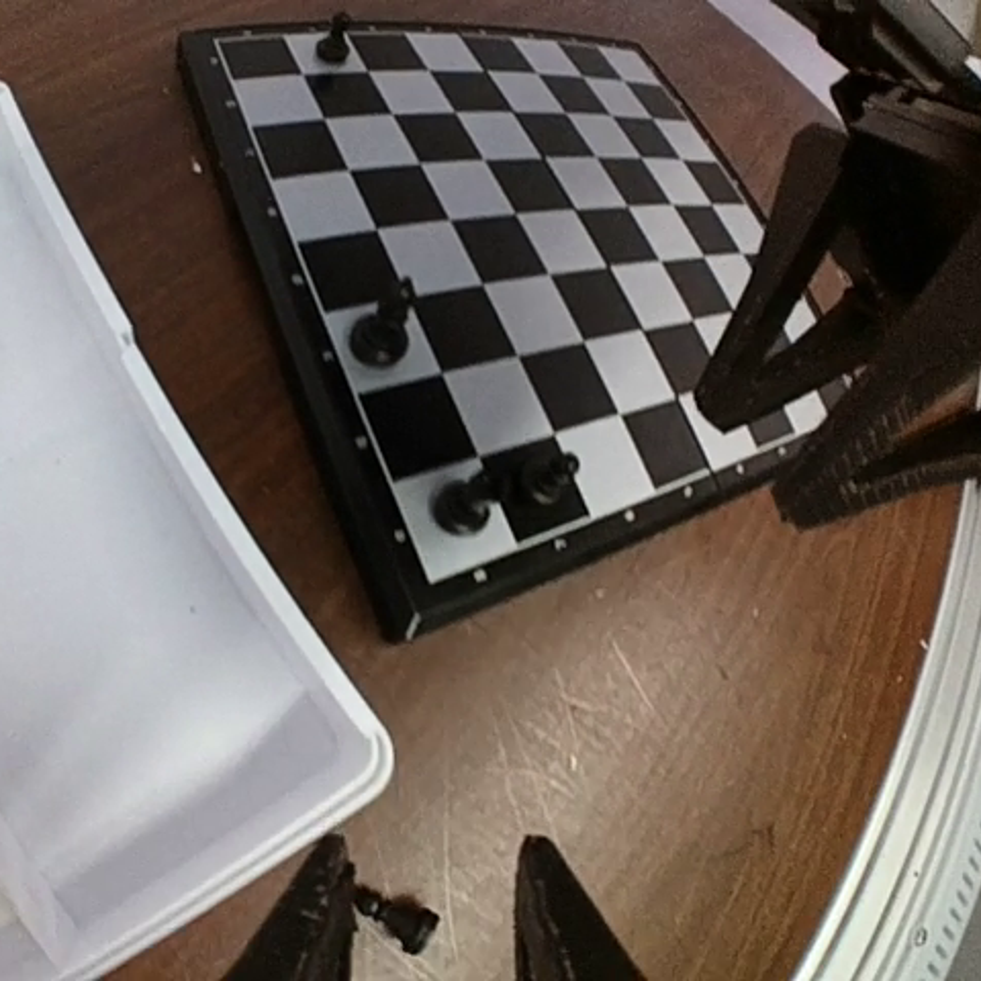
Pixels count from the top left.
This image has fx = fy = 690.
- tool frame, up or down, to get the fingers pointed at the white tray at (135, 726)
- Down
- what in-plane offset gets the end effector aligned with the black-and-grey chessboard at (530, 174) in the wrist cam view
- Right by 4 centimeters, up by 11 centimeters
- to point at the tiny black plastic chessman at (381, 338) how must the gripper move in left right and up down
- Left by 2 centimeters, up by 5 centimeters
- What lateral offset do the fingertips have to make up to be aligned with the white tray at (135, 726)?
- Left by 9 centimeters
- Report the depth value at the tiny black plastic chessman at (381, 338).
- 22 centimeters
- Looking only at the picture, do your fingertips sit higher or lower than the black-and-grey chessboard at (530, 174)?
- Lower
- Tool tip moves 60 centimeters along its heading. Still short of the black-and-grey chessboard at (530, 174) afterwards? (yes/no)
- No
